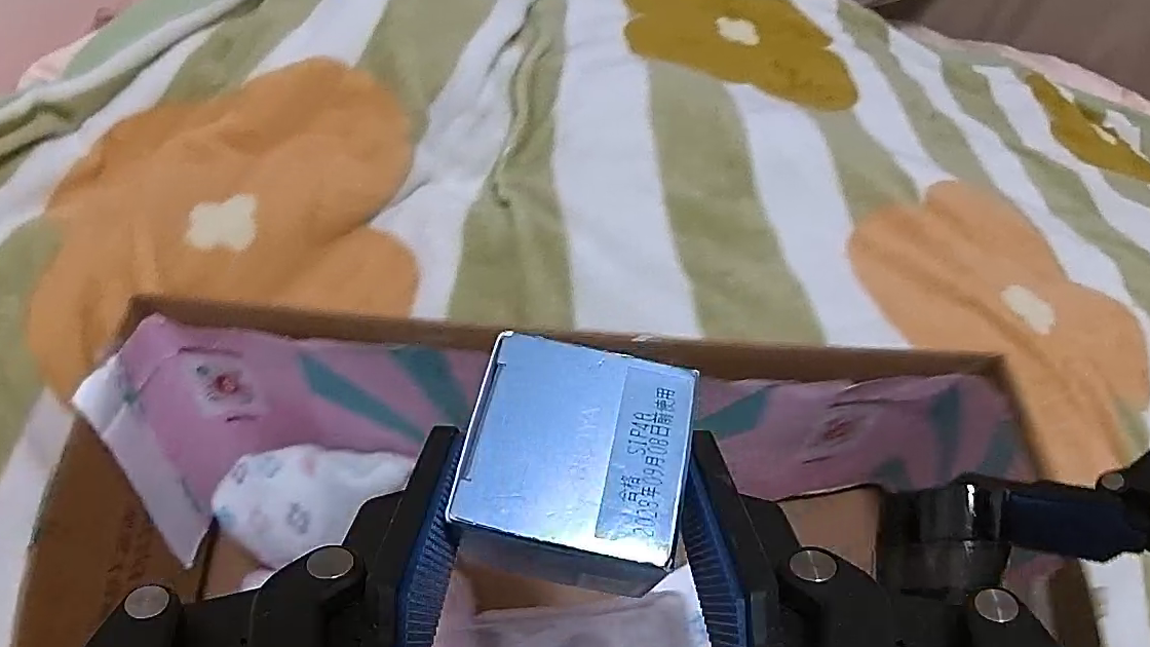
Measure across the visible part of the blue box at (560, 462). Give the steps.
True size ≈ 3.6 cm
Edge pixels: (465, 442), (682, 488)
Size in the image = √((682 − 465)² + (488 − 442)²) = 222 px
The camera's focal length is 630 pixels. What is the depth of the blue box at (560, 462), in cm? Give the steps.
Distance = focal length × true size / size in the image = 630 × 3.6 / 222 = 10.2 cm
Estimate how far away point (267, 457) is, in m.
0.18
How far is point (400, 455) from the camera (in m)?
0.22
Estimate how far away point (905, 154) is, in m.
0.50
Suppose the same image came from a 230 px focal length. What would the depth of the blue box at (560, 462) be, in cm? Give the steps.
Distance = focal length × true size / size in the image = 230 × 3.6 / 222 = 3.7 cm
